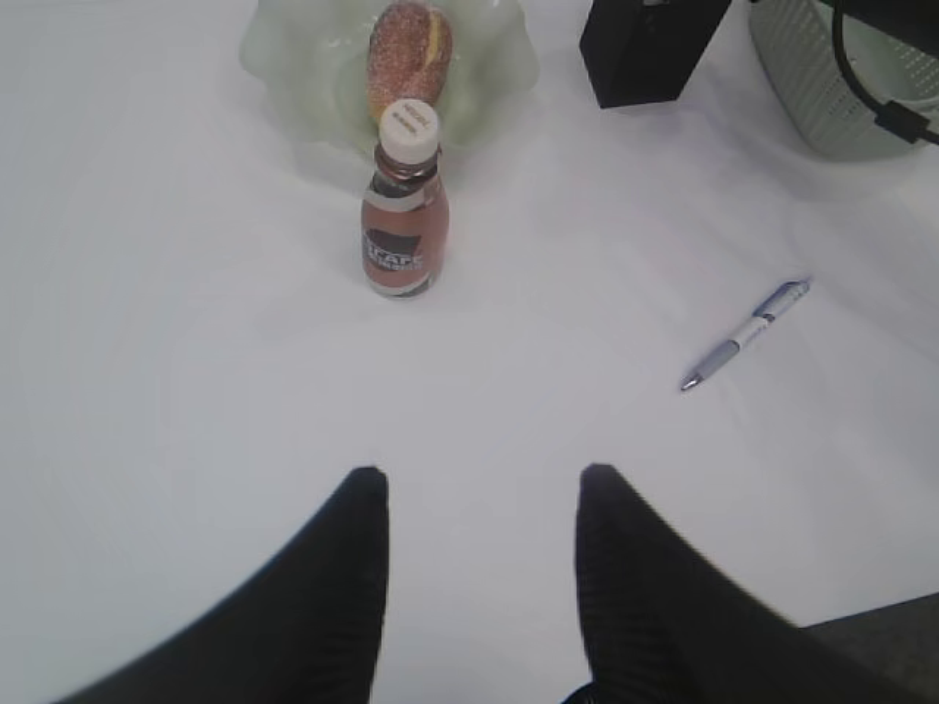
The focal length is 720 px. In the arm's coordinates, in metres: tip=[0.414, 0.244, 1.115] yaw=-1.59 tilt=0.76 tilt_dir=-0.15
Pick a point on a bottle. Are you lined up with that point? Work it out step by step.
Bottle: at (404, 219)
Where the gripper would land if lowered straight down: (402, 595)
Error right in the image ≈ -0.012 m
Error up in the image ≈ 0.209 m
Image right, in the arm's axes = (cos(yaw), sin(yaw)) = (cos(-1.59), sin(-1.59)) = (-0.019, -1.000)
Image up, in the arm's axes = (-sin(yaw), cos(yaw)) = (1.000, -0.019)
Move = error right * image right + error up * image up = -0.012 * (-0.019, -1.000) + 0.209 * (1.000, -0.019) = (0.209, 0.008) m
New position = tip + move = (0.414, 0.244) + (0.209, 0.008) = (0.623, 0.252) m
Distance to move = sqrt(0.209^2 + 0.008^2) = 0.209 m
Lined up (within 0.02 m)? 0.209 >= 0.02, so no
